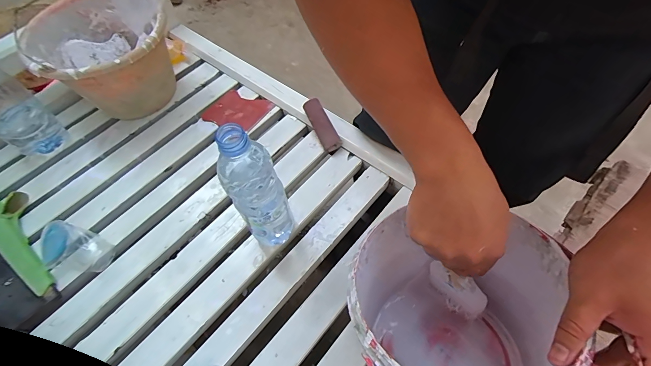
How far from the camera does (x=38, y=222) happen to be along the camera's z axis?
1.840 ft

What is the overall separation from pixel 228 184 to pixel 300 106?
0.302 meters

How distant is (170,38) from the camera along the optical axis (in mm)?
751

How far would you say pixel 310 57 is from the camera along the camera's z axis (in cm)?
134.0

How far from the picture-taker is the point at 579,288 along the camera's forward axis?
23.3 centimetres

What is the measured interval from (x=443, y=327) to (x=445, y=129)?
292 mm

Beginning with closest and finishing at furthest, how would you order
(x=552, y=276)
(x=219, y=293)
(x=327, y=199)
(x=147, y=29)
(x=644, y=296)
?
(x=644, y=296), (x=552, y=276), (x=219, y=293), (x=327, y=199), (x=147, y=29)

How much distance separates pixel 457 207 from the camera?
248 mm

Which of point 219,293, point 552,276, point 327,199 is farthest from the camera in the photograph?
point 327,199

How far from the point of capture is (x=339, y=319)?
46.1cm

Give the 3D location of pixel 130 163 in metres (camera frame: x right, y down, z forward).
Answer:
(-0.365, -0.036, 0.622)

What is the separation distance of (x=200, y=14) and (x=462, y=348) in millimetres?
1821

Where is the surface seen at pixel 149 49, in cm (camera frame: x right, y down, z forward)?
(-29.7, -22.6, 56.1)

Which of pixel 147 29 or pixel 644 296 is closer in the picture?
pixel 644 296

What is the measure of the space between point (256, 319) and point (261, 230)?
0.410ft

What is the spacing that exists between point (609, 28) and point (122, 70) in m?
0.654

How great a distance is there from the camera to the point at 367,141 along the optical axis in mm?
585

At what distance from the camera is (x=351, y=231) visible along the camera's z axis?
55.1 cm

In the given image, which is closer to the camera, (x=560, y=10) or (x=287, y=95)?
(x=560, y=10)

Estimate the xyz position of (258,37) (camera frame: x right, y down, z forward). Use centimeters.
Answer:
(-29.8, -64.8, 147.8)

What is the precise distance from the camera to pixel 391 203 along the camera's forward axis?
21.47 inches

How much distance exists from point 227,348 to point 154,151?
1.296 ft

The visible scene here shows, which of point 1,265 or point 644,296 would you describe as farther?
point 1,265
